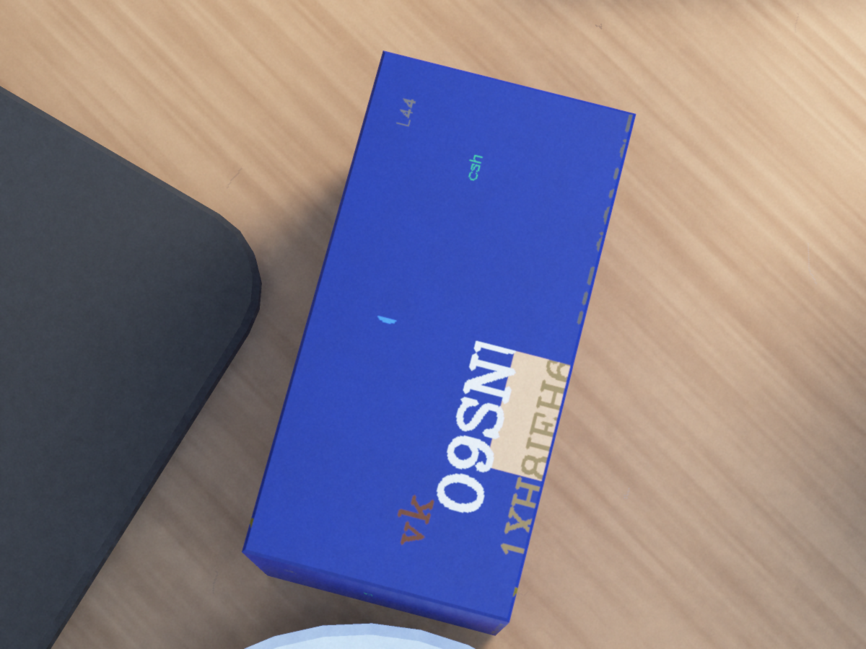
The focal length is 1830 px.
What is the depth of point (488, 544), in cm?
44.7
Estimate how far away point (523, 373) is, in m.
0.456
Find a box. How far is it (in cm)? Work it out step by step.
Location: (440, 345)
Endpoints: (310, 310), (570, 376)
Size in pixels = sqrt((570 - 310)^2 + (376 - 310)^2) = 268 px
Actual size: about 6.7 cm
Distance = focal length * actual size / size in pixels = 1830 * 6.7 / 268 = 45.8 cm
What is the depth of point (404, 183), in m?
0.466
